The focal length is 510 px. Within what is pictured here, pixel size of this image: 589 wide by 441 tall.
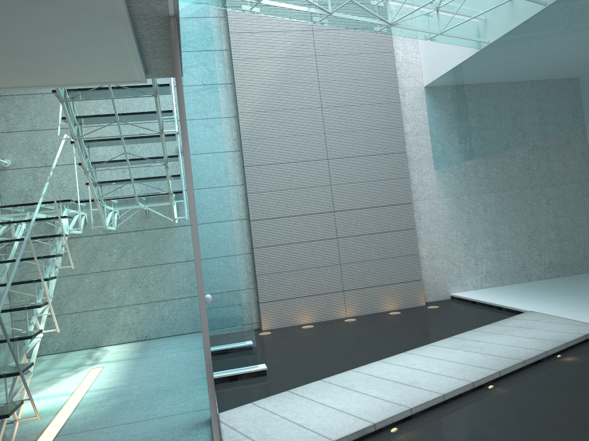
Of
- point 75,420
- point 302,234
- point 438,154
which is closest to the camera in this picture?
point 75,420

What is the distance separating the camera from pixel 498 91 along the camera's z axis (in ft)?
16.5

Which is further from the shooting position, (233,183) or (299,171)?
(299,171)

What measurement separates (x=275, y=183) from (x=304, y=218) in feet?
1.72

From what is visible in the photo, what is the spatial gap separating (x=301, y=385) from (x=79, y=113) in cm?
391

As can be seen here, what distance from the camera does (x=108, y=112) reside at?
571cm

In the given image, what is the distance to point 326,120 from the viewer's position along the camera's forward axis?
19.8 feet

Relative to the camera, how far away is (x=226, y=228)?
158 inches

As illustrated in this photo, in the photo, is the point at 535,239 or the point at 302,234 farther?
the point at 535,239

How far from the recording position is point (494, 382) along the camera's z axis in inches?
126

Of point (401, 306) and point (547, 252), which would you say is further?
point (547, 252)

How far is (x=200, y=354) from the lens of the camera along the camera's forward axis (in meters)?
4.65

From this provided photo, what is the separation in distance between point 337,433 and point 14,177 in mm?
4572

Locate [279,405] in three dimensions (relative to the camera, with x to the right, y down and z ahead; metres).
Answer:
(-0.09, 1.22, 3.07)

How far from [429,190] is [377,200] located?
0.80m

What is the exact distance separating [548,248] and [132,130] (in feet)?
17.9

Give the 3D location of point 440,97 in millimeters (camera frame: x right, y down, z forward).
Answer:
(1762, -1265, 6136)

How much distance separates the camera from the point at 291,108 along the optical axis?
19.5ft

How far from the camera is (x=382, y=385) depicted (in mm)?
3228

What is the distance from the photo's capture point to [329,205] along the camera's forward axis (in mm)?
5970

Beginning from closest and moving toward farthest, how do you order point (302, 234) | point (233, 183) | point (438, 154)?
point (233, 183) → point (302, 234) → point (438, 154)

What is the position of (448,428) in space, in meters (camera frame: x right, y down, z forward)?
(0.79, 1.16, 2.62)

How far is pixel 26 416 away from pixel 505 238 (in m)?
5.61
